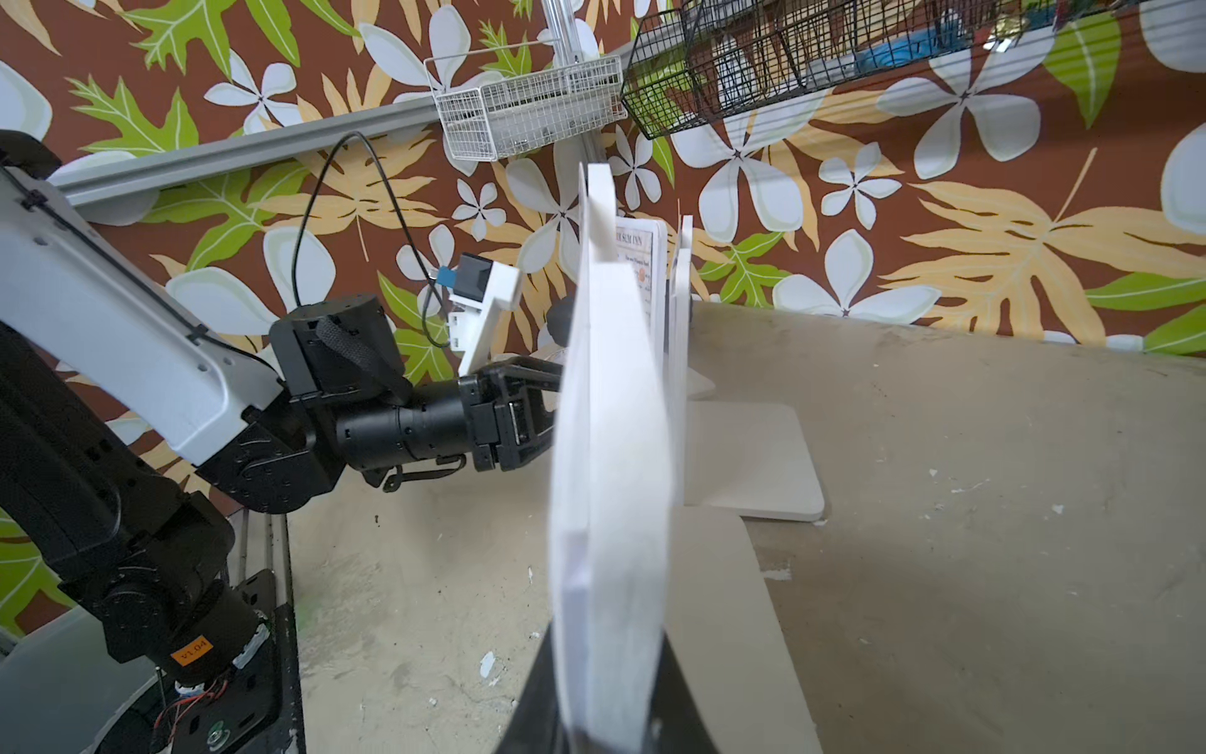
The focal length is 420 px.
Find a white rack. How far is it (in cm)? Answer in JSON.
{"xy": [500, 119], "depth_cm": 58.0}
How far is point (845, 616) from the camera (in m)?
0.279
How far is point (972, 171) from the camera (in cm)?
45.4
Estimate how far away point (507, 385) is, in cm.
29.9
